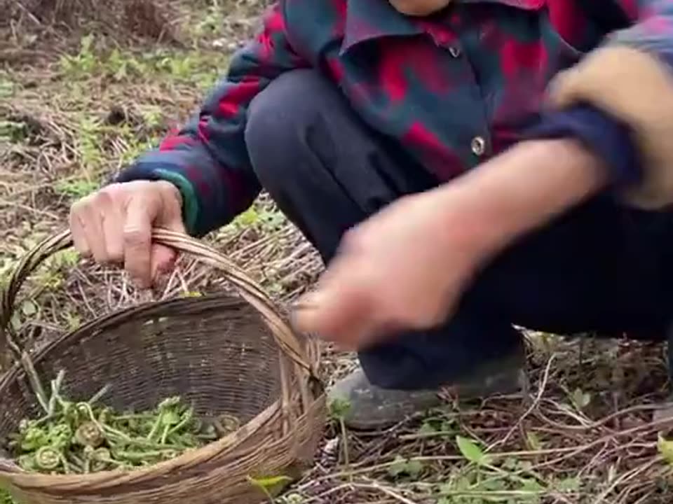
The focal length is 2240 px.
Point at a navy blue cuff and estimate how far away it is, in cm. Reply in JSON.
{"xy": [595, 139], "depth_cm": 173.2}
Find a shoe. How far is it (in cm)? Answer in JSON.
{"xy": [412, 402], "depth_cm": 248.1}
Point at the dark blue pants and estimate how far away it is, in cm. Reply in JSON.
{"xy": [578, 255], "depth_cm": 238.5}
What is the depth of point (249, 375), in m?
2.555
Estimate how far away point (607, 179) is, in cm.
174.7
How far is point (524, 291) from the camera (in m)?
2.432
